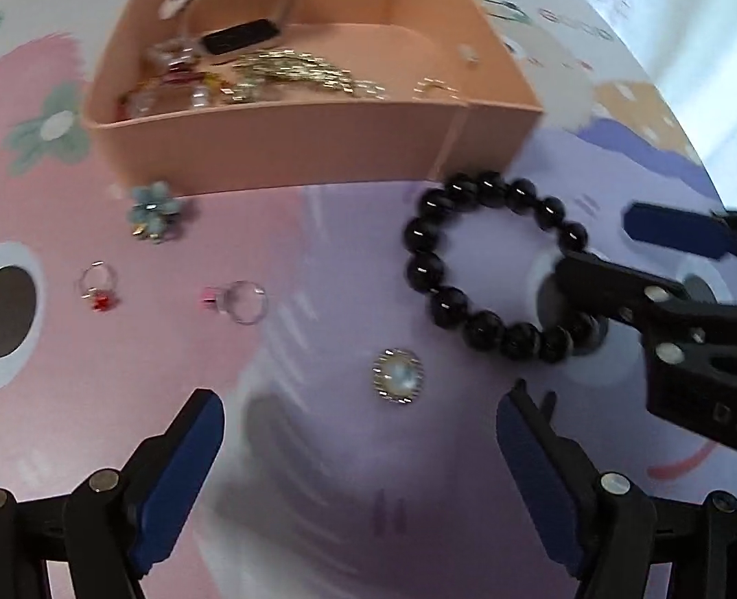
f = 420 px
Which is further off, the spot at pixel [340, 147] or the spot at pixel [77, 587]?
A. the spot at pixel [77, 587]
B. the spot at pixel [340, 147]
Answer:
B
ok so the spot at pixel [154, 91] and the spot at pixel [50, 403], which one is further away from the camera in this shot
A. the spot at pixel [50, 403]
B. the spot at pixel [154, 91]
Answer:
B
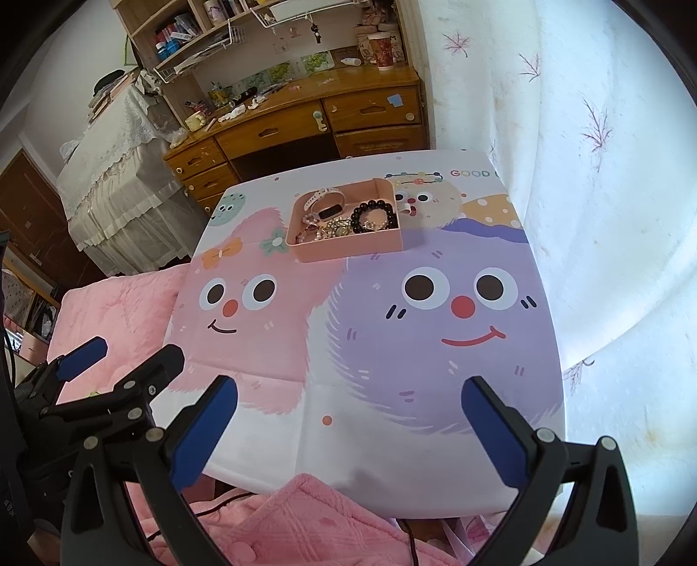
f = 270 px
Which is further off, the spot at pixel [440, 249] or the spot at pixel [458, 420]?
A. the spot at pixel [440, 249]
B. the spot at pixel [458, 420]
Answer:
A
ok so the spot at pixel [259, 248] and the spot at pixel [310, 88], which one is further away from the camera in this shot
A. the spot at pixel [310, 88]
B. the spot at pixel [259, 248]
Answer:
A
